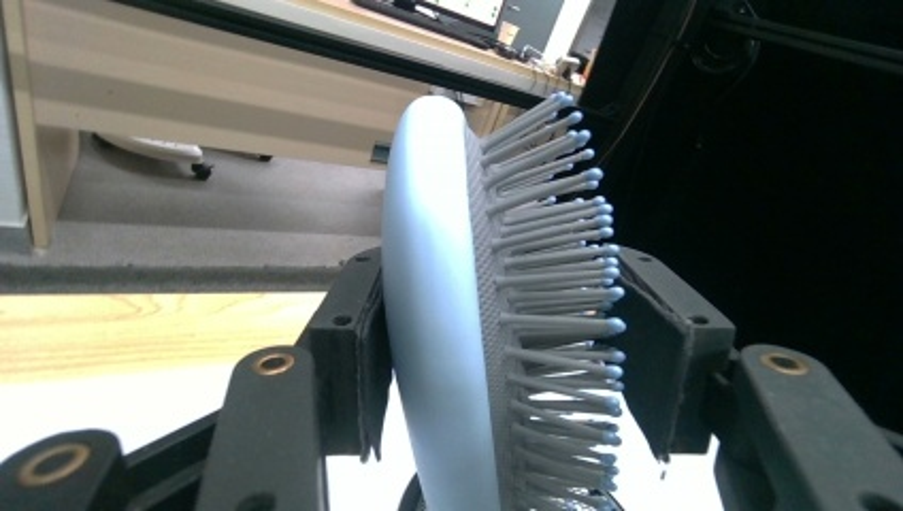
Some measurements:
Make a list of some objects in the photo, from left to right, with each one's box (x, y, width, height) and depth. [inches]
wooden desk: [0, 294, 722, 217], 10.4 in
wooden desk: [2, 0, 569, 247], 39.4 in
white office chair: [96, 134, 117, 47], 60.1 in

